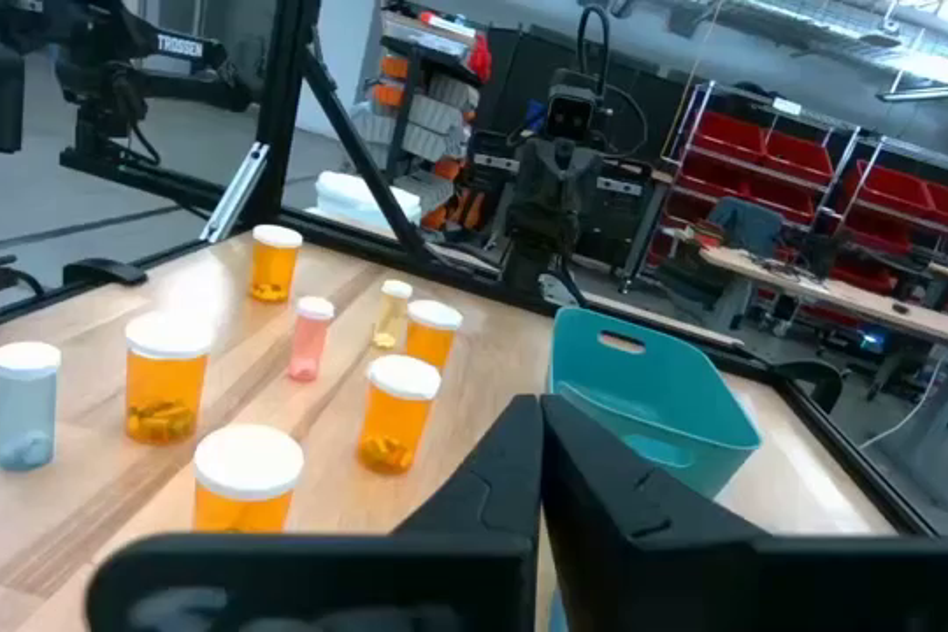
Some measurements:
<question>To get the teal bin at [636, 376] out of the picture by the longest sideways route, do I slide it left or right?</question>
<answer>left</answer>
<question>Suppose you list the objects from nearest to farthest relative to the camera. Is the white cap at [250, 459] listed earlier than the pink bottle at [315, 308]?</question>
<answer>yes</answer>
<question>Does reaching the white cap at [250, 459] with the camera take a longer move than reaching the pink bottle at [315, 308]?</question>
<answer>no</answer>
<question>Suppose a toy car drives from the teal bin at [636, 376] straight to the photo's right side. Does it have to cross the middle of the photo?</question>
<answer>no</answer>
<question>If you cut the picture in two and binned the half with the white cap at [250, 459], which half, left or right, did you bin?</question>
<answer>left</answer>
